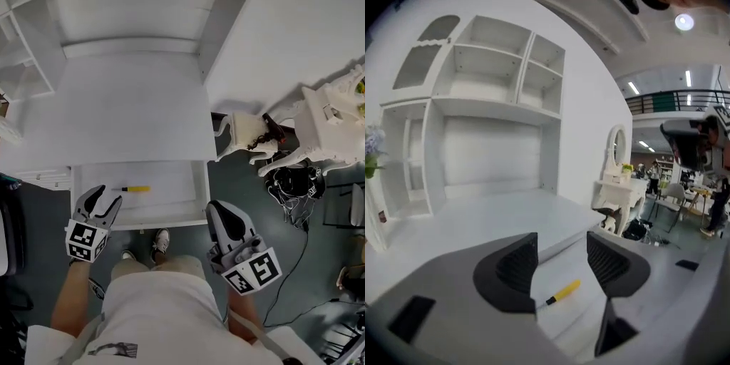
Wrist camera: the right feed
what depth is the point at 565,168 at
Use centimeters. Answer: Around 100.3 cm.
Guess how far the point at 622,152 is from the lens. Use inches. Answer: Roughly 58.9 in from the viewpoint.
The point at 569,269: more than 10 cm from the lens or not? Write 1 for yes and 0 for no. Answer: 1
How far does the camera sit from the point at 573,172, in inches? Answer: About 42.1 in.
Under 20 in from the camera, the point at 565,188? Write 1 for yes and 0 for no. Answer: 0
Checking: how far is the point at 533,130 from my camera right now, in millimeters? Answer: I'd say 802 mm.
